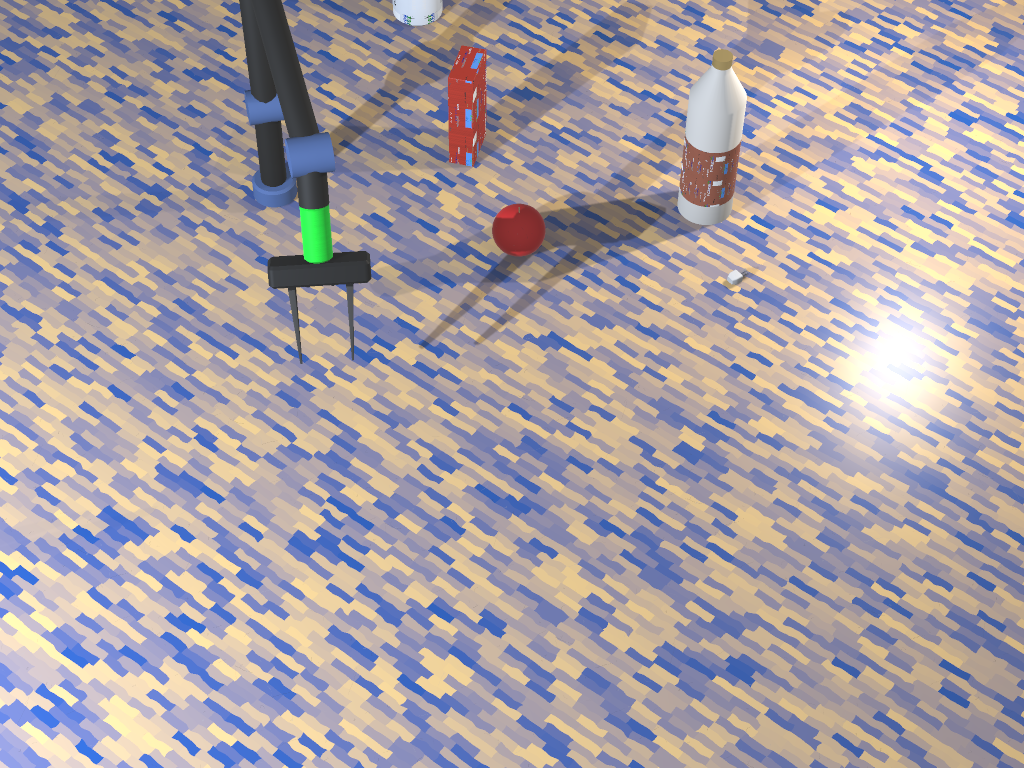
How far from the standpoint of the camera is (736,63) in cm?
338.5

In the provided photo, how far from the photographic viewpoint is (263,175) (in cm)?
310.7

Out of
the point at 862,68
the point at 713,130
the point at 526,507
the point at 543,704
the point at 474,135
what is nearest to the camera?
the point at 543,704

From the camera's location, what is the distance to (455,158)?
126.03 inches

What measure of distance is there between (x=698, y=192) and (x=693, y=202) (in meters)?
0.026

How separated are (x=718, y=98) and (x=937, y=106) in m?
0.562

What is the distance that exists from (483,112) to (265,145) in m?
0.376

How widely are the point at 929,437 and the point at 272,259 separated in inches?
38.66

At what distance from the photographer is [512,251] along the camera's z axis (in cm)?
303.6

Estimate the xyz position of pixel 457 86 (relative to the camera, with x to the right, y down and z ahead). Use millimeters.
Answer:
(-86, -469, 3083)

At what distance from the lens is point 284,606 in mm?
2637

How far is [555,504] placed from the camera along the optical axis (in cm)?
275.6

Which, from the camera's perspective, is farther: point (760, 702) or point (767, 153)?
point (767, 153)

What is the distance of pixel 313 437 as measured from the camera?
2.829 meters

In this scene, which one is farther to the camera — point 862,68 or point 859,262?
point 862,68

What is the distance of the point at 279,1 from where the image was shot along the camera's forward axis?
2.722 m

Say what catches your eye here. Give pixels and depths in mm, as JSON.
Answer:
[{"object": "box", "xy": [467, 105], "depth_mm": 3108}]

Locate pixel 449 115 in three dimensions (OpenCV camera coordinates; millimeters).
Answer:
(-100, -431, 3134)
